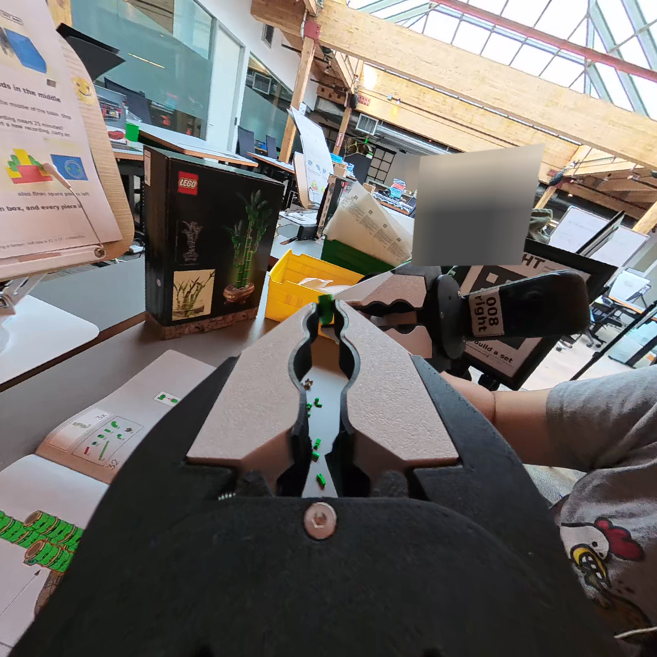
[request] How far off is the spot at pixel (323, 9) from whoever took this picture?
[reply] 496.4 centimeters.
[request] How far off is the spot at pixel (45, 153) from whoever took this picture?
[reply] 28.5 centimeters.
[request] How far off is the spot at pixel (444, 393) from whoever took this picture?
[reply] 8.1 centimeters.
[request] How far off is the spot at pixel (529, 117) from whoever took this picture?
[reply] 477.5 centimeters.
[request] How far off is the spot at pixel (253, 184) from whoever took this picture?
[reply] 41.6 centimeters.
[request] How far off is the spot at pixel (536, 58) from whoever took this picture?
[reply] 498.9 centimeters.
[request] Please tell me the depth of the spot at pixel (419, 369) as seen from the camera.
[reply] 9.0 centimeters.
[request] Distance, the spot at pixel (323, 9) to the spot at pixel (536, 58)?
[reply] 395.3 centimeters.
